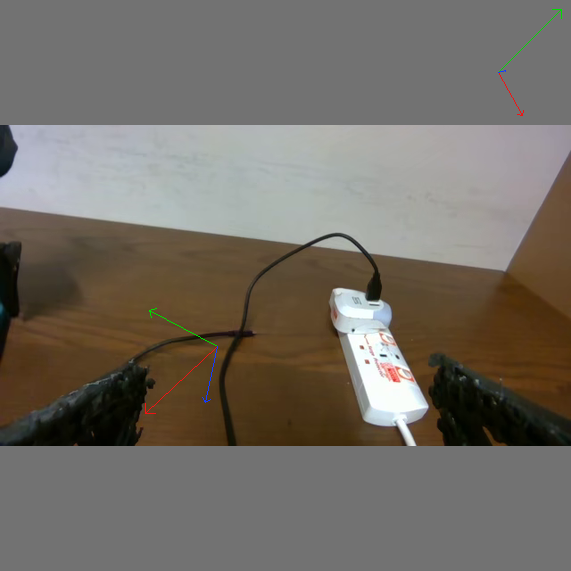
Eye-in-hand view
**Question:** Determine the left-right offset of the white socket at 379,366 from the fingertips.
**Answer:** 3.9 in right

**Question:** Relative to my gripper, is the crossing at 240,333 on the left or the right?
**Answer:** Left

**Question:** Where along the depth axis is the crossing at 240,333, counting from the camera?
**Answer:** About 13.7 in

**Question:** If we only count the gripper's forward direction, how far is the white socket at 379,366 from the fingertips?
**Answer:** About 6.5 in

